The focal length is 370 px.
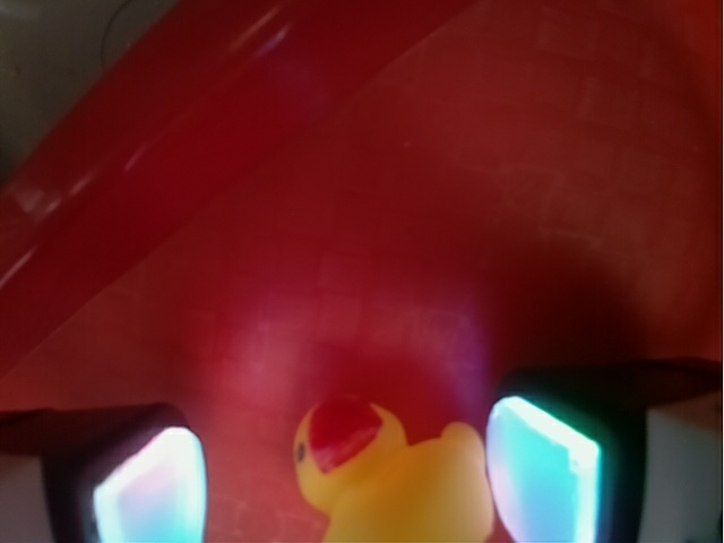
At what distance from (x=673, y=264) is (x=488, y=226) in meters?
0.043

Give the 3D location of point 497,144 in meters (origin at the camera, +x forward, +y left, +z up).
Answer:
(0.076, -0.032, 0.027)

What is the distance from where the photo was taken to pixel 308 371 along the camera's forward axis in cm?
8.6

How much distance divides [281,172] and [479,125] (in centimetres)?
4.2

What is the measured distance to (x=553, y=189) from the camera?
0.251ft

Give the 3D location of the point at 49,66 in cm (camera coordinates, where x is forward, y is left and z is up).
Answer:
(8.2, 7.1, 5.1)

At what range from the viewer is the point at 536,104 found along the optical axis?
0.073 meters

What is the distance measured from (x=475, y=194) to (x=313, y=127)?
3.7cm

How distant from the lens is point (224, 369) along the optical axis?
87 millimetres

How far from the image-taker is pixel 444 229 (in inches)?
3.14

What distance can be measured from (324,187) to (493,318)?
0.155 ft

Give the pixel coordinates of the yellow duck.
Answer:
(391, 480)

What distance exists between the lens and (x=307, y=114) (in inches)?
3.04

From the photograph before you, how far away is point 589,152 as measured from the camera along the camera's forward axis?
0.243ft

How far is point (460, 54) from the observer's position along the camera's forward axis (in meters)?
0.072
